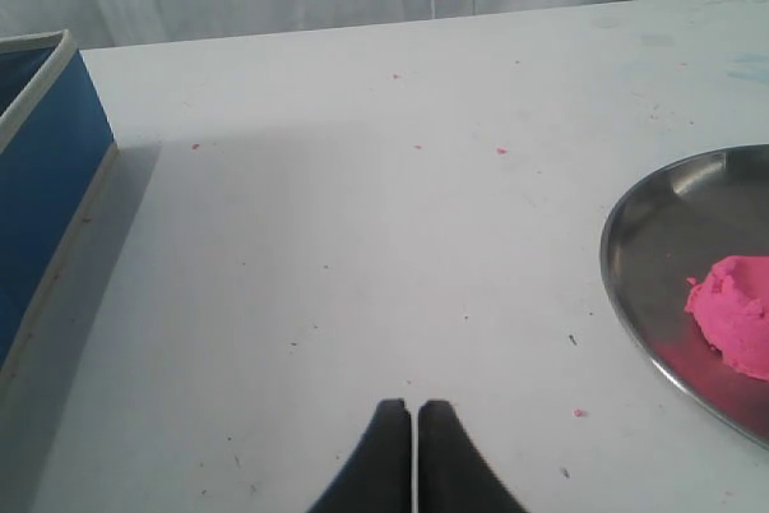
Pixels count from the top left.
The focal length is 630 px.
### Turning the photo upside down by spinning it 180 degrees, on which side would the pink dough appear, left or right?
Left.

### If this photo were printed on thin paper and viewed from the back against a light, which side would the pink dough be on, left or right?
Left.

